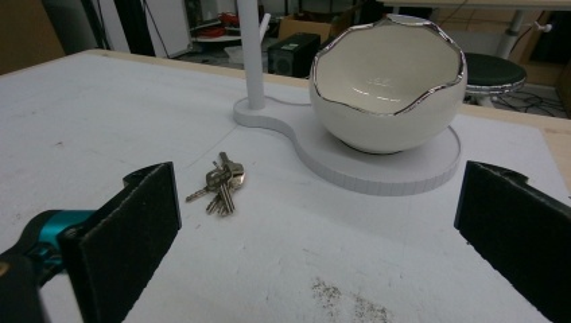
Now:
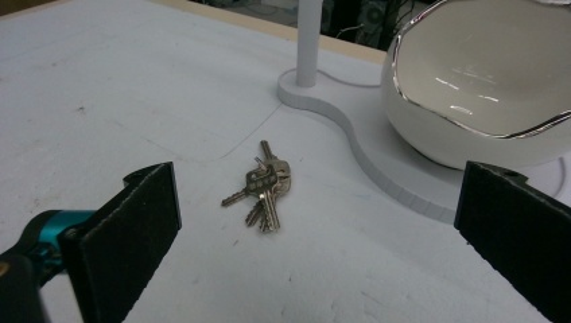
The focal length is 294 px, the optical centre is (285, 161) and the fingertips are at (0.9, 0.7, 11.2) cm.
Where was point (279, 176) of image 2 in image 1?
[233, 173]
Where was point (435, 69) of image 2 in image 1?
[353, 83]
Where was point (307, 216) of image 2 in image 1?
[259, 201]
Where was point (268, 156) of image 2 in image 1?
[225, 161]
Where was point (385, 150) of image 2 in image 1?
[322, 147]
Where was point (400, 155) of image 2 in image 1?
[334, 149]
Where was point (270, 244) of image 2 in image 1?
[227, 224]
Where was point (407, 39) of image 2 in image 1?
[324, 61]
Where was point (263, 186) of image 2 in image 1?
[220, 181]
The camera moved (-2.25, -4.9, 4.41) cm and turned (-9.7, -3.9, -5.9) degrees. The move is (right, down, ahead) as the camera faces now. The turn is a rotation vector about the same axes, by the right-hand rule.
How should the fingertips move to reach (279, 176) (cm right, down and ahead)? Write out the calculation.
Same point in image 1: (233, 173)
Lens distortion: small
Corrected for the turn = (233, 173) rotated by (9.7, 3.9, 5.9) degrees = (255, 119)
Disparity in y = 119 − 176 = -57 px
Pixels from centre = 119 − 161 = -42 px
Depth = (focal length × move down − pixels from centre × move ahead) / disparity = (294 × (-4.9) − (-42) × 4.41) / (-57) = (-1440.6 − (-185.22)) / (-57) = -1255.38 / (-57) = 22.0 cm
Right of the camera = (x − centre x) × depth / focal length = (279 − 285) × 22.0 / 294 = -0.4 cm
Down from the camera = (y − centre y) × depth / focal length = (176 − 161) × 22.0 / 294 = 1.1 cm
Offset = (right, down, depth) − fingertips = (-0.4, 1.1, 22.0) − (0.9, 0.7, 11.2) = (-1.3, 0.4, 10.8) cm
Is that point where the fingertips would close? no
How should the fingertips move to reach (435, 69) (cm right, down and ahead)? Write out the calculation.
Same point in image 1: (353, 83)
Lens distortion: small
Corrected for the turn = (353, 83) rotated by (9.7, 3.9, 5.9) degrees = (390, 34)
Disparity in x = 390 − 435 = -45 px
Pixels from centre = 390 − 285 = 105 px
Depth = (focal length × move right − pixels from centre × move ahead) / disparity = (294 × (-2.25) − 105 × 4.41) / (-45) = (-661.5 − 463.05) / (-45) = -1124.55 / (-45) = 25.0 cm
Right of the camera ≈ 13.0 cm
Down from the camera ≈ -7.9 cm
Offset = (right, down, depth) − fingertips = (13.0, -7.9, 25.0) − (0.9, 0.7, 11.2) = (12.1, -8.6, 13.8) cm
Is that point where the fingertips would close? no
